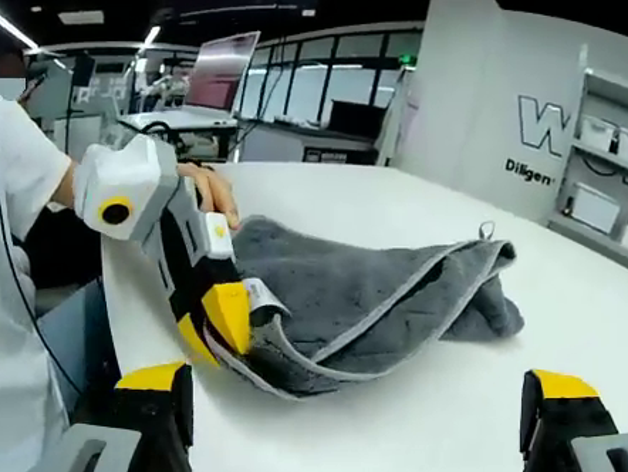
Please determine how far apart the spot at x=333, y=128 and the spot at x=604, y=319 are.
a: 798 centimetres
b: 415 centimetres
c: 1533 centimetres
b

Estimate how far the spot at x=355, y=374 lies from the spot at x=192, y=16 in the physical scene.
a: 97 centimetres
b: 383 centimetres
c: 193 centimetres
a

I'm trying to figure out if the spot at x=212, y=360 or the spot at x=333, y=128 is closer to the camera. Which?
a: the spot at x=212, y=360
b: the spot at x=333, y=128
a

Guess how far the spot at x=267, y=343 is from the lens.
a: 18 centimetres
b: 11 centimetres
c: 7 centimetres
a

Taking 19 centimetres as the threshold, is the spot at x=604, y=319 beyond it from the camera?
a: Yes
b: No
a

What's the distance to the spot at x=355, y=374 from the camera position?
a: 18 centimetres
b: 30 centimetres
a

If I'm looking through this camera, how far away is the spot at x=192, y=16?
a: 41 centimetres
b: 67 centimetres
b

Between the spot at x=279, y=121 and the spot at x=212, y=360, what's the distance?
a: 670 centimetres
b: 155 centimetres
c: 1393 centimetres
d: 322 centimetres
d

